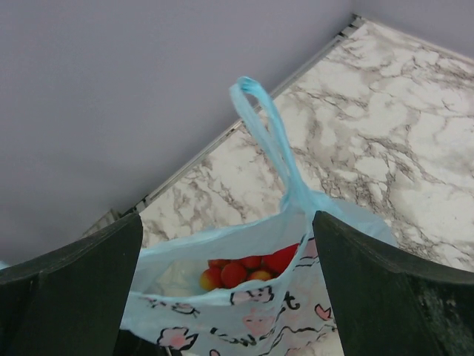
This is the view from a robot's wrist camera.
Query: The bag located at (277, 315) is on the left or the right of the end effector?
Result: right
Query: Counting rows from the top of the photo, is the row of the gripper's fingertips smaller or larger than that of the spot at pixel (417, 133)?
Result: larger
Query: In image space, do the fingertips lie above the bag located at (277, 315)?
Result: yes
